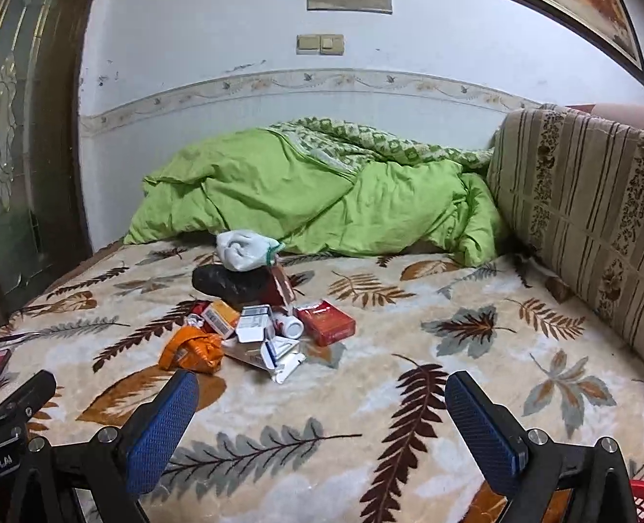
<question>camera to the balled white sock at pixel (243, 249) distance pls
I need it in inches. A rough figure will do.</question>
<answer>The distance from the camera to the balled white sock at pixel (243, 249) is 14 inches.</answer>
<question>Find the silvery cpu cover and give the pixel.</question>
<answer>I don't see the silvery cpu cover anywhere in the frame.</answer>
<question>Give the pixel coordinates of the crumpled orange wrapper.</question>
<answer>(192, 349)</answer>
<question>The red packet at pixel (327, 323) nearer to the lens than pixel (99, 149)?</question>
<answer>Yes</answer>
